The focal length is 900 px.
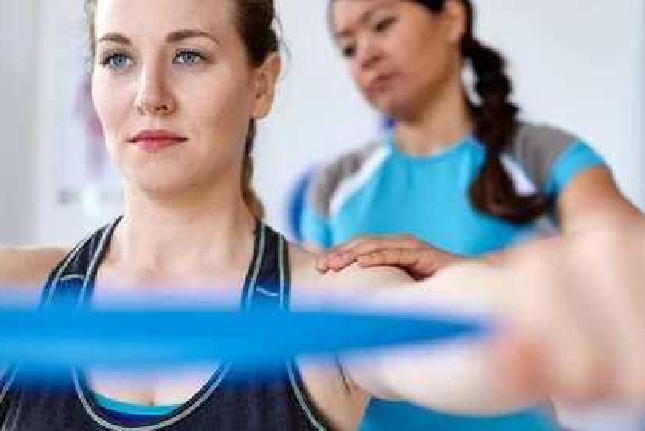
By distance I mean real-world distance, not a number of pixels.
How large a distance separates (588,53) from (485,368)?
317cm

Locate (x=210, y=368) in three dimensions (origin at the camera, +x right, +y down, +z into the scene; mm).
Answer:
(-128, 174, 1036)

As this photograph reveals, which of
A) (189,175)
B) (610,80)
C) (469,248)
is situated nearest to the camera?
(189,175)

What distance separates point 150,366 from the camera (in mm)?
502

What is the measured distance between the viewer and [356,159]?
1.77 metres

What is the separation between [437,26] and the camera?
1691mm

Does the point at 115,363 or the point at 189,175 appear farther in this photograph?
the point at 189,175

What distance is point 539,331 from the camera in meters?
0.46

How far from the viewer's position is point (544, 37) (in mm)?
3626

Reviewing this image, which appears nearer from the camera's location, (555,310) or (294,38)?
(555,310)

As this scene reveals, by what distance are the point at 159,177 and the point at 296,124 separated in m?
2.69

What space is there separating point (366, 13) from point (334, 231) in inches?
16.1

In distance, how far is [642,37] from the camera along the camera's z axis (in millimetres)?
3558

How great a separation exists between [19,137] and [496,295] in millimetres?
3848

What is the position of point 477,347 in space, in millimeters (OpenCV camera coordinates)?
(102, 87, 588)

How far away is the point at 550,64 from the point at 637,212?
7.49ft

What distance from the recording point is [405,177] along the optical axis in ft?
5.45

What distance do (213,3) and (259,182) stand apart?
265cm

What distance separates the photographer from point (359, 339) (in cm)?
49

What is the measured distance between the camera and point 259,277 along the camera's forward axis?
112 cm

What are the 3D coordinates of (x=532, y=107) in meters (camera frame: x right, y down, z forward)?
(0.85, -0.44, 3.63)

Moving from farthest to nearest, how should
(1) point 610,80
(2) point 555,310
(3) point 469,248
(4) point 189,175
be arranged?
(1) point 610,80 → (3) point 469,248 → (4) point 189,175 → (2) point 555,310

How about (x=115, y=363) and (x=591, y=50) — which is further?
(x=591, y=50)
